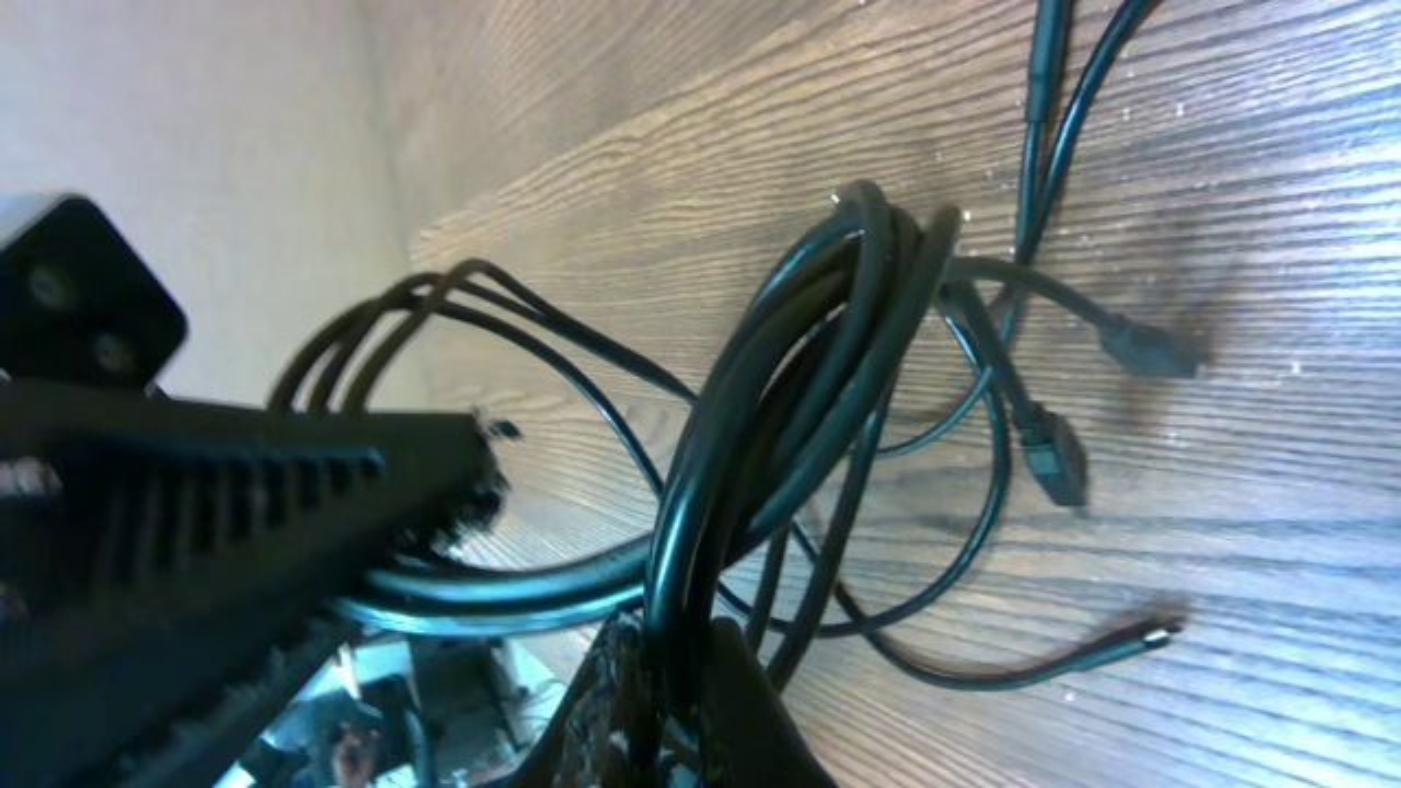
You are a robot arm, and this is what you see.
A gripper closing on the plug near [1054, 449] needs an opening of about 1.7cm.
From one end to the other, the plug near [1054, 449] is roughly 3.1cm.
